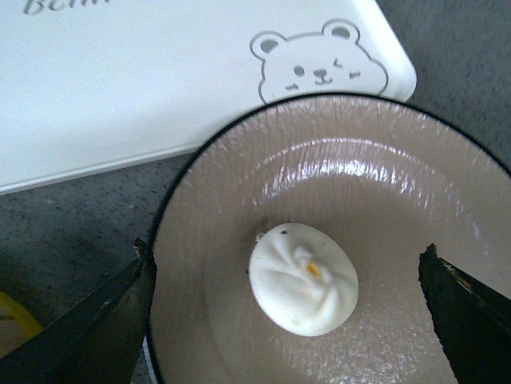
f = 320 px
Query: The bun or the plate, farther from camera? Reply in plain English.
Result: As for the bun and the plate, the farther away is the plate.
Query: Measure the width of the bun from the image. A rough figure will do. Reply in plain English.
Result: The width across the bun works out to 5 cm.
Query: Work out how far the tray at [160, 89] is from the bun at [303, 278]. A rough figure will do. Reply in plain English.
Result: The actual distance between the tray and the bun is close to 19 cm.
